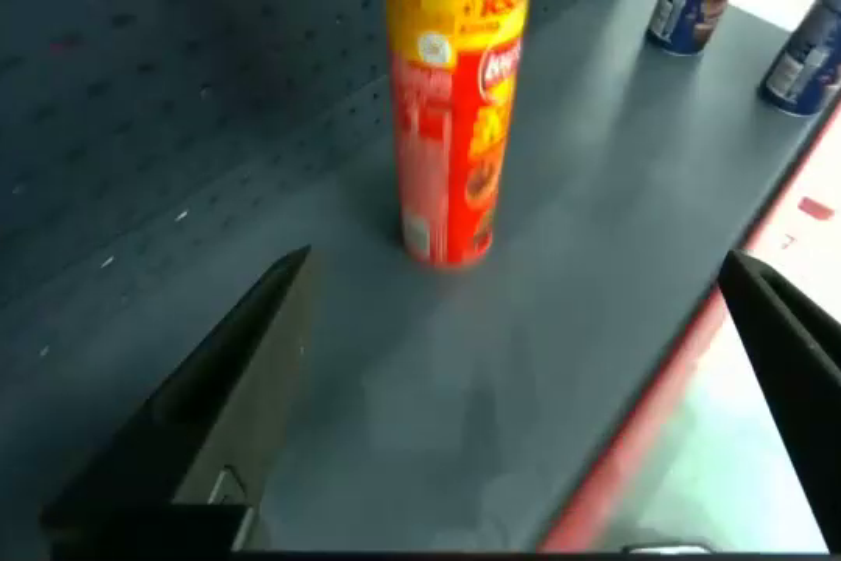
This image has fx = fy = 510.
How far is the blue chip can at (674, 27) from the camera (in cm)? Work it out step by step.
Actual size ≈ 6.6 cm
Edges: (648, 27), (715, 27)
Apparent size = 715 - 648 = 67 px
Depth = focal length × actual size / apparent size = 510 × 6.6 / 67 = 50.2 cm
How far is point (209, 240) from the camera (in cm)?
35.9
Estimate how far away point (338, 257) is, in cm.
37.3
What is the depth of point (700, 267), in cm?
38.7
